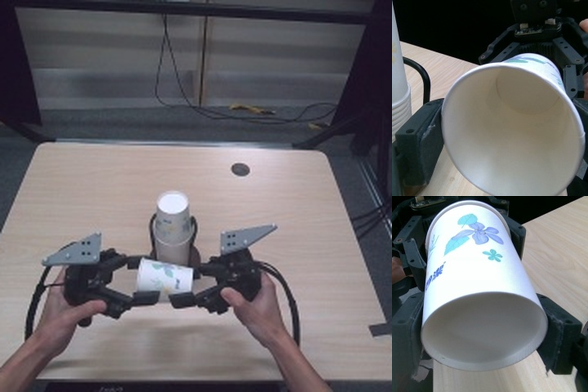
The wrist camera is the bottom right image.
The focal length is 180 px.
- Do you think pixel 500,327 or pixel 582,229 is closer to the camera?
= pixel 500,327
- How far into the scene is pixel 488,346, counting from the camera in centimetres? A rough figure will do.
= 7
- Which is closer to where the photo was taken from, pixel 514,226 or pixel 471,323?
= pixel 471,323
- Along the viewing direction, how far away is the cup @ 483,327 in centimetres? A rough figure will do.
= 6
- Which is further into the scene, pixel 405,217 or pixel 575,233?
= pixel 575,233
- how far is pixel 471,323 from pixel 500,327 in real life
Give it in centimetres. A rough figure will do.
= 1
